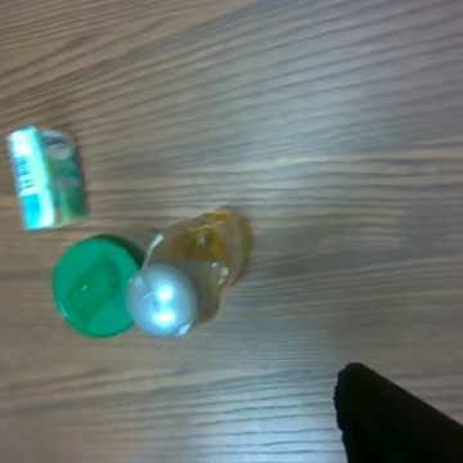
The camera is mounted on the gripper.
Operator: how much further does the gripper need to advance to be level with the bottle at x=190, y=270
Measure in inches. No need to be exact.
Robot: Estimated 3in.
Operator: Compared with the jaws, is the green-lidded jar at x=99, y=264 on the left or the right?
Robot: Left, as far as I can tell.
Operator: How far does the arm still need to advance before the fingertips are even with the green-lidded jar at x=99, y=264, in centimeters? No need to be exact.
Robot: The green-lidded jar at x=99, y=264 is 16cm ahead.
